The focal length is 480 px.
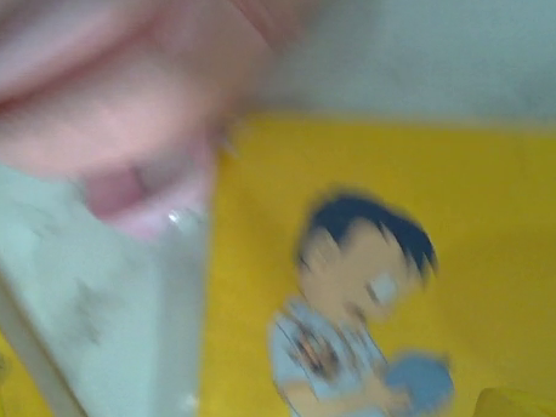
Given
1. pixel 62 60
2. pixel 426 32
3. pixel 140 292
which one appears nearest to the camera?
pixel 62 60

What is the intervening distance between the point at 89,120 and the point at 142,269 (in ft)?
0.28

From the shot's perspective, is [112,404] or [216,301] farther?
[112,404]

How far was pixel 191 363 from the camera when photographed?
0.22 meters

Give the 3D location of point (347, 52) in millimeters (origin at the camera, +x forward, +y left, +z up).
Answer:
(190, -27, 60)

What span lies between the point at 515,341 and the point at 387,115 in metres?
0.09

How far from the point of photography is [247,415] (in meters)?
0.20

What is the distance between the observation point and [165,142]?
18.1cm

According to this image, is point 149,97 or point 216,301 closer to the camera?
point 149,97

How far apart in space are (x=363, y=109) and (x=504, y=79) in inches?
1.91

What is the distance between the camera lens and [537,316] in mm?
161

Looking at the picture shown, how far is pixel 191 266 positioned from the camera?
0.717 ft

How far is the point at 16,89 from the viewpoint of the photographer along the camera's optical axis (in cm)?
16.7

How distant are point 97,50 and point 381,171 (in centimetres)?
10.6

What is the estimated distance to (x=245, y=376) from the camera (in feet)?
0.66

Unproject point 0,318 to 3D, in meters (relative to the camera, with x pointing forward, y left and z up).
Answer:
(0.247, 0.152, -0.060)

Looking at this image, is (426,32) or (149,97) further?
(426,32)

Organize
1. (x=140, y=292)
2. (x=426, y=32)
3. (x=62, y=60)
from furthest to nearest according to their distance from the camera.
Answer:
1. (x=140, y=292)
2. (x=426, y=32)
3. (x=62, y=60)

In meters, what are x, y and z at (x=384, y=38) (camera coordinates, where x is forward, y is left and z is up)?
(0.185, -0.039, 0.064)

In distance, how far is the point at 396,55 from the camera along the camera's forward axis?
0.18 m

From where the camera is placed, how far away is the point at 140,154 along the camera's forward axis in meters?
0.18

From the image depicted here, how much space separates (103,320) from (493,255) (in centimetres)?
18.2

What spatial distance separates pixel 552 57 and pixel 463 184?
0.170 feet
